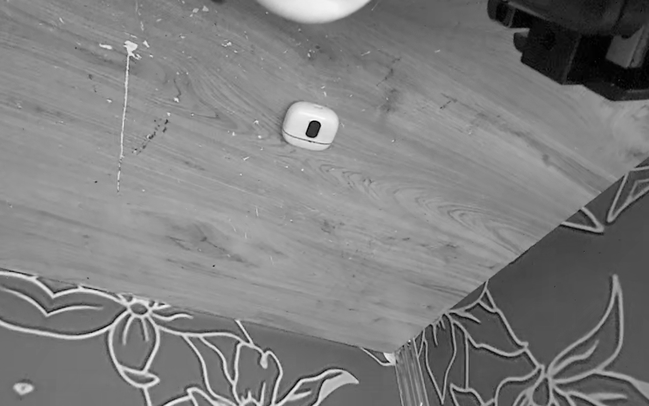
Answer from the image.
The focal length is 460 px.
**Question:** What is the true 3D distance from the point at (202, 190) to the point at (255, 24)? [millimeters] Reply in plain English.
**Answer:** It's about 199 mm.

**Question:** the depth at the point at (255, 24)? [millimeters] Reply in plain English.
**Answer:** 401 mm or so.

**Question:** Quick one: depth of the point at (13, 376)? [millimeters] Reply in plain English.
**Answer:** The depth is 546 mm.

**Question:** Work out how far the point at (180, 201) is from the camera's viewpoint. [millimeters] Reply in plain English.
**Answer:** The point at (180, 201) sits about 536 mm away.

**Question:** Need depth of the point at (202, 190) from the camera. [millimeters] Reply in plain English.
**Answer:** 526 mm, roughly.

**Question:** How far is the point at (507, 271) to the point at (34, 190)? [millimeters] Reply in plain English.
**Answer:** Roughly 689 mm.

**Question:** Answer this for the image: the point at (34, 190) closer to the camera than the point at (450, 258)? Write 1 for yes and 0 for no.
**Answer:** 1

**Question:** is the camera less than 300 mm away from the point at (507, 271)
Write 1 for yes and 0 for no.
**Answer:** 0

